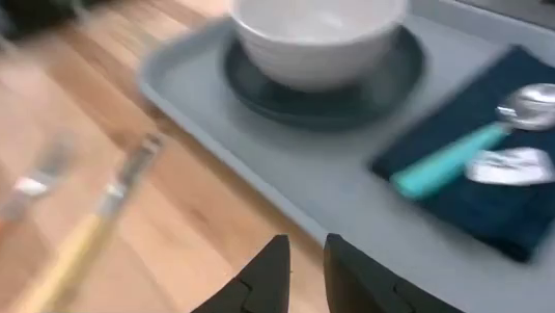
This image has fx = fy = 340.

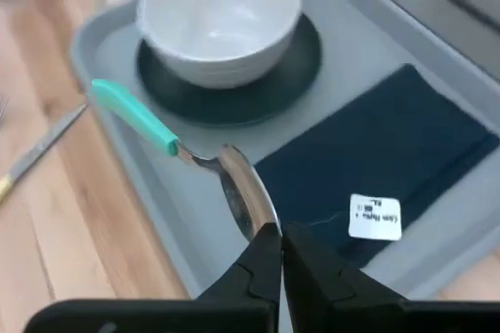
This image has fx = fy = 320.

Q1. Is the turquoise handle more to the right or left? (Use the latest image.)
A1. left

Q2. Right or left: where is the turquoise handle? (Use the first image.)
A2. right

